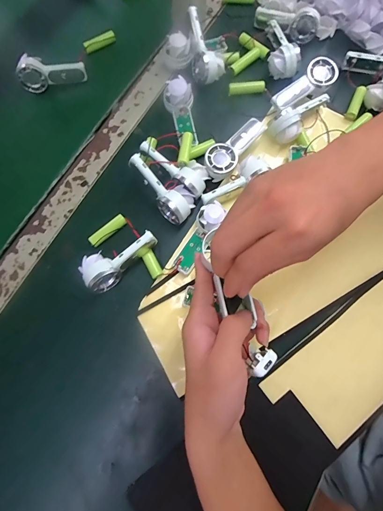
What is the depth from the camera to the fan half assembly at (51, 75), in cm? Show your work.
Edge pixels: (15, 70), (87, 80)
True size parallel to the image plane ≈ 10.5 cm
Size in the image = √((87 − 15)² + (80 − 70)²) = 73 px
Focal length ≈ 290 px
Distance = focal length × true size ÷ size in the image = 290 × 10.5 ÷ 73 = 41.7 cm
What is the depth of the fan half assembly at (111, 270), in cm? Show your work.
Edge pixels: (79, 272), (157, 240)
True size parallel to the image plane ≈ 9.9 cm
Size in the image = √((157 − 79)² + (272 − 240)²) = 84 px
Distance = focal length × true size ÷ size in the image = 290 × 9.9 ÷ 84 = 34.2 cm
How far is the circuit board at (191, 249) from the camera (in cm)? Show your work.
Edge pixels: (200, 232), (180, 272)
True size parallel to the image plane ≈ 5.4 cm
Size in the image = √((200 − 180)² + (272 − 232)²) = 45 px
Distance = focal length × true size ÷ size in the image = 290 × 5.4 ÷ 45 = 34.8 cm
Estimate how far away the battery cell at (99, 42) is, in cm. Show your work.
Edge pixels: (84, 49), (115, 35)
True size parallel to the image plane ≈ 5.2 cm
Size in the image = √((115 − 84)² + (49 − 35)²) = 34 px
Distance = focal length × true size ÷ size in the image = 290 × 5.2 ÷ 34 = 44.4 cm
